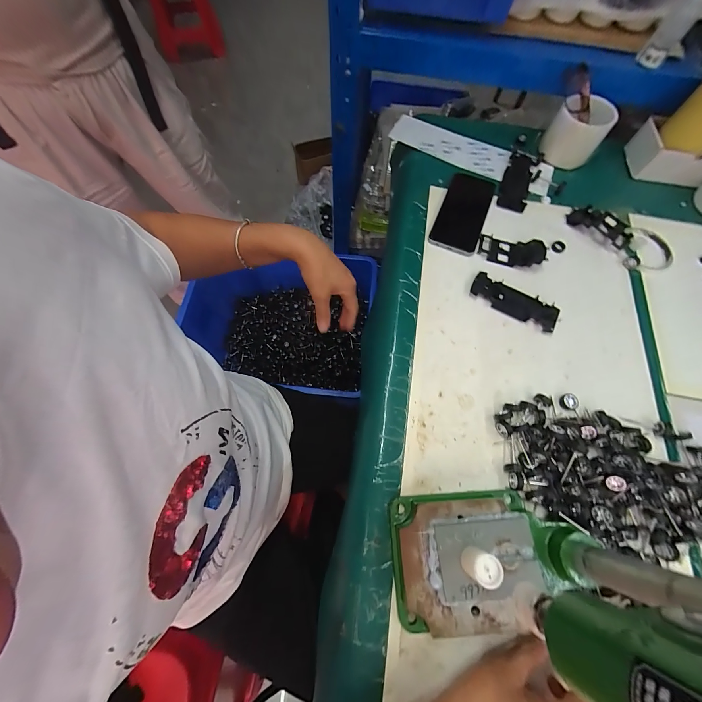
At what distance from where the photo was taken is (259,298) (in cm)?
121.6

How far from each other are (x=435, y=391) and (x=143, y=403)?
1.007 ft

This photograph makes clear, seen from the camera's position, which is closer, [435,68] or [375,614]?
[375,614]

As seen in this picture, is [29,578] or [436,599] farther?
[436,599]

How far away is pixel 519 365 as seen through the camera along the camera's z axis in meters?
0.402

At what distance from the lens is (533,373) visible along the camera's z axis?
1.308 ft

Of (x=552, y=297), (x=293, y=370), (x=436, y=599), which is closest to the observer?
(x=436, y=599)

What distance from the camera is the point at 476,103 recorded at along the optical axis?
0.793 meters

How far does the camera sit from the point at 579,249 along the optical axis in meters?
0.469

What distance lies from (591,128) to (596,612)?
65.0 centimetres

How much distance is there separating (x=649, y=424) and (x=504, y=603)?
11.28 inches

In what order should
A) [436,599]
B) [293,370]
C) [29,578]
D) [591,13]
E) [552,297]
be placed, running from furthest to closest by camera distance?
[293,370] → [591,13] → [552,297] → [436,599] → [29,578]

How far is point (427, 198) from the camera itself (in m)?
0.500

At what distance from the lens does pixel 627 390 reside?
0.390 m

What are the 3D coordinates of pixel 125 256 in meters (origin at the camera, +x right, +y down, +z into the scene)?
(-0.190, -0.079, 0.252)

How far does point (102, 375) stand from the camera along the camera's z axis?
18.6cm

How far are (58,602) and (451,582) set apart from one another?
0.937 feet

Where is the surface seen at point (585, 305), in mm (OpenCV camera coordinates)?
(339, -66, 431)

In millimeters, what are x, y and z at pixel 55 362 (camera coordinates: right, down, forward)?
(-162, 6, 164)

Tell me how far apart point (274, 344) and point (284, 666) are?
84.6 cm

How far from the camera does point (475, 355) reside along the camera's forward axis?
40.2 centimetres

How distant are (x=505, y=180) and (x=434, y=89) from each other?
43.91 inches

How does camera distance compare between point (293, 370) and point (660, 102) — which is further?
point (293, 370)
